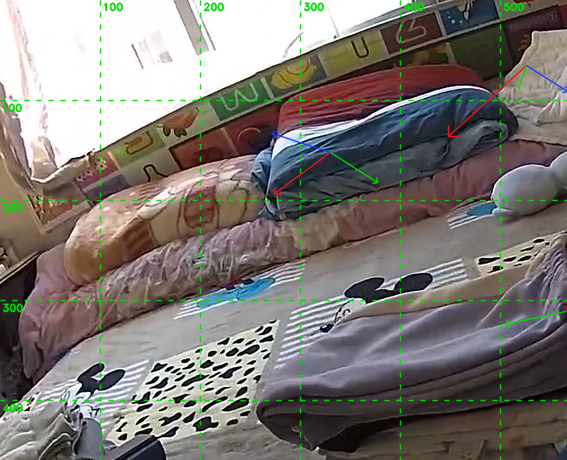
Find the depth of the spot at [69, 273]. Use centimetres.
The spot at [69, 273] sits about 157 centimeters away.
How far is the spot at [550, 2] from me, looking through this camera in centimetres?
Looks like 147 centimeters.
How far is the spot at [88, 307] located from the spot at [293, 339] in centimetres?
Just about 76 centimeters.
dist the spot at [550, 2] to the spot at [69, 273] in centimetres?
That's roughly 152 centimeters.
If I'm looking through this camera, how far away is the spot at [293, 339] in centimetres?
Around 91 centimeters.
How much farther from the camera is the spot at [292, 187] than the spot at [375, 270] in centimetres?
Something like 27 centimeters.
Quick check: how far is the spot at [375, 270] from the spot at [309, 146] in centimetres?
42 centimeters or so.
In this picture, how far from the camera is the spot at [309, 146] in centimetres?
The spot at [309, 146] sits about 134 centimeters away.
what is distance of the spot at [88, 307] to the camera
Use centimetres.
Looks like 147 centimeters.
